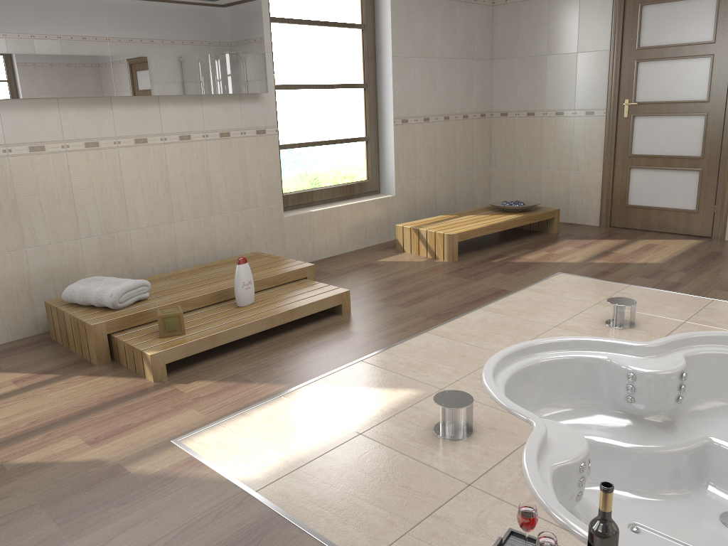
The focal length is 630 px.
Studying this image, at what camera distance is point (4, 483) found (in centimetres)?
217

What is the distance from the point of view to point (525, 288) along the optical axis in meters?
4.11

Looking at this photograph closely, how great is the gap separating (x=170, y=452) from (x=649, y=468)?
2.17 metres

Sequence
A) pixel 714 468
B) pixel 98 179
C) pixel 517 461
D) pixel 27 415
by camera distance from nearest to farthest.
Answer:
1. pixel 517 461
2. pixel 27 415
3. pixel 714 468
4. pixel 98 179

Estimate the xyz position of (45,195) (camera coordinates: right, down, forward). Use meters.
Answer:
(-1.78, -0.44, 3.53)

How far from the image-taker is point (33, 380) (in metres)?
2.99

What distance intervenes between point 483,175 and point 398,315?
3285 millimetres

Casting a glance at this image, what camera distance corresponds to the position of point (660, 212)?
5534 millimetres

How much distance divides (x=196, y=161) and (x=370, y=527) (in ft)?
9.71

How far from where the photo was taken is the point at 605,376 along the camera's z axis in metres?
3.14

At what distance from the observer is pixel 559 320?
351cm

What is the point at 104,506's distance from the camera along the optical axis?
6.62 feet

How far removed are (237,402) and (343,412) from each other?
475 millimetres

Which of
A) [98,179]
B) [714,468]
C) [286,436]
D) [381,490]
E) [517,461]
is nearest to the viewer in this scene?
[381,490]

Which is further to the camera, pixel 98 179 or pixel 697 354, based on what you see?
pixel 98 179

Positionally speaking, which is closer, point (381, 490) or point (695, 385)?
point (381, 490)

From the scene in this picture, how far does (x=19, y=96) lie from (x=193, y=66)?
106cm

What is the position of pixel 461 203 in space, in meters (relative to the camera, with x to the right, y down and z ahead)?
(0.99, -0.70, 6.36)

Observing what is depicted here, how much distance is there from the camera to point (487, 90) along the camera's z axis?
637 cm

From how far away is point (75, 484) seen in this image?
7.03ft

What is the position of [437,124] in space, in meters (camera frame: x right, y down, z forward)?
(0.69, -1.39, 5.89)

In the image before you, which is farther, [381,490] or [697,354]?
[697,354]

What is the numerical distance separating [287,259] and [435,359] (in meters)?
1.52
